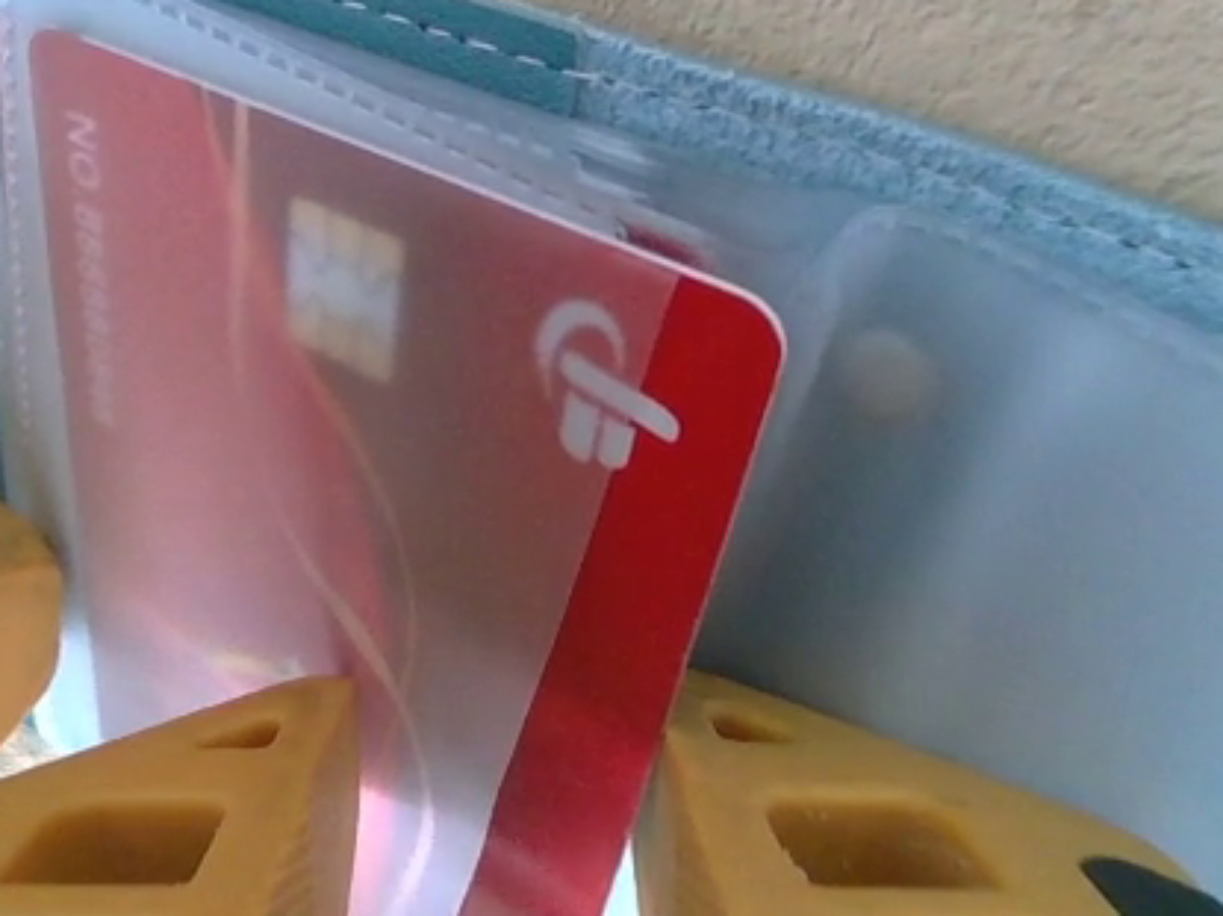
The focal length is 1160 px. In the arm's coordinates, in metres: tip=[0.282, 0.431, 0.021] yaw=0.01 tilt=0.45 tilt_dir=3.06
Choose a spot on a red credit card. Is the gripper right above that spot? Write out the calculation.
Red credit card: pixel (411, 434)
Spot straight below the gripper: (499, 726)
Gap right in the picture ≈ -0.005 m
Gap up in the picture ≈ 0.029 m
Picture right, in the arm's axes = (cos(yaw), sin(yaw)) = (cos(0.01), sin(0.01)) = (1.000, 0.010)
Picture up, in the arm's axes = (-sin(yaw), cos(yaw)) = (-0.010, 1.000)
Move = gap right × picture right + gap up × picture up = -0.005 × (1.000, 0.010) + 0.029 × (-0.010, 1.000) = (-0.005, 0.029) m
New position = tip + move = (0.282, 0.431) + (-0.005, 0.029) = (0.277, 0.460) m
Distance to move = √((-0.005)² + 0.029²) = 0.029 m
Lined up (within 0.02 m)? 0.029 ≥ 0.02, so no
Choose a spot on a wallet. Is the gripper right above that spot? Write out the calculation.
Wallet: pixel (1097, 549)
Spot straight below the gripper: (499, 726)
Gap right in the picture ≈ 0.038 m
Gap up in the picture ≈ 0.026 m
Picture right, in the arm's axes = (cos(yaw), sin(yaw)) = (cos(0.01), sin(0.01)) = (1.000, 0.010)
Picture up, in the arm's axes = (-sin(yaw), cos(yaw)) = (-0.010, 1.000)
Move = gap right × picture right + gap up × picture up = 0.038 × (1.000, 0.010) + 0.026 × (-0.010, 1.000) = (0.038, 0.026) m
New position = tip + move = (0.282, 0.431) + (0.038, 0.026) = (0.320, 0.457) m
Distance to move = √(0.038² + 0.026²) = 0.046 m
Lined up (within 0.02 m)? 0.046 ≥ 0.02, so no
